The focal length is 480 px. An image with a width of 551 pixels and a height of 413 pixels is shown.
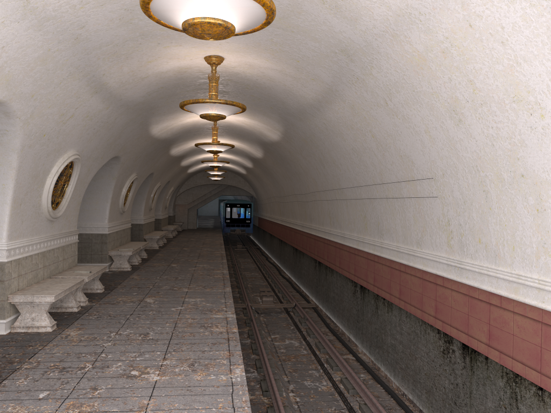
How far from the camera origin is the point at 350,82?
621 cm

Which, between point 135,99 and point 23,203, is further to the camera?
point 135,99

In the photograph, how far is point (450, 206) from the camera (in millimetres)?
5559

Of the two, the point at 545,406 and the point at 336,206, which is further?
the point at 336,206

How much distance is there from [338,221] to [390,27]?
6768 mm

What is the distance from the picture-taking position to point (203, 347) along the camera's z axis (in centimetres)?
601

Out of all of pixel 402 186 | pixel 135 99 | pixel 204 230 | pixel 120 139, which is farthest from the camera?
pixel 204 230

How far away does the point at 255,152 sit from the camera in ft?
56.5

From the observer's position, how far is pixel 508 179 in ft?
14.3

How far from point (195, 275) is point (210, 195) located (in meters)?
21.0

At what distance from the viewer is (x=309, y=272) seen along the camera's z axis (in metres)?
14.8

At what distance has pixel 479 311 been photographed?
200 inches

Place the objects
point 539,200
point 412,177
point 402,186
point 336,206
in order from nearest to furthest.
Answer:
point 539,200, point 412,177, point 402,186, point 336,206

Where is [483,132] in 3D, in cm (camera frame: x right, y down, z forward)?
(193, -69, 444)

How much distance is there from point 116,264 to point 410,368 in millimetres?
8281

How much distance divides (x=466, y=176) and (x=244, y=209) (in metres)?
29.8

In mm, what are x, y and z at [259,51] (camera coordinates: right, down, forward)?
(-230, -2172, 6675)

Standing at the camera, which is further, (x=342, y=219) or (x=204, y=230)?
(x=204, y=230)

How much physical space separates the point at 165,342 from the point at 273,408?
1724 mm

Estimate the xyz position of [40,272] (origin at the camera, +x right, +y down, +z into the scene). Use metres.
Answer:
(-3.78, 1.06, 7.68)

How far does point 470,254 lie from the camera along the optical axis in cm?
524

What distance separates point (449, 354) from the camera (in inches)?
232

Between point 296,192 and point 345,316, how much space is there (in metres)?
5.86
